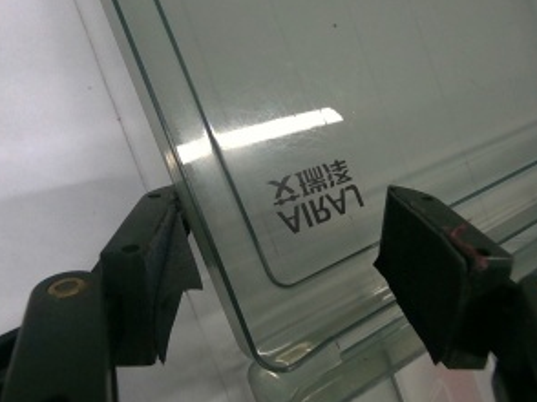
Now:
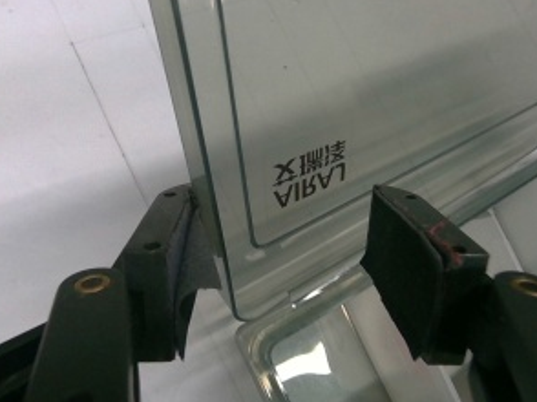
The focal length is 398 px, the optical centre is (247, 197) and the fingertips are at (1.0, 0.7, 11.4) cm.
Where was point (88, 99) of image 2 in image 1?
[77, 35]
